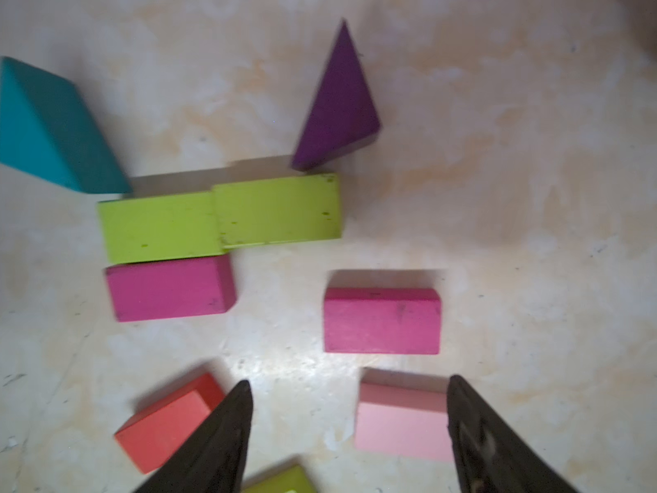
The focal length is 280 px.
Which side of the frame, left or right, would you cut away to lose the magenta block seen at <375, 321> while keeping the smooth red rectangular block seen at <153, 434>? Right
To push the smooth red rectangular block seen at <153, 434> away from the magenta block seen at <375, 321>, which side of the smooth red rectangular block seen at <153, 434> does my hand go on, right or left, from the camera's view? Right
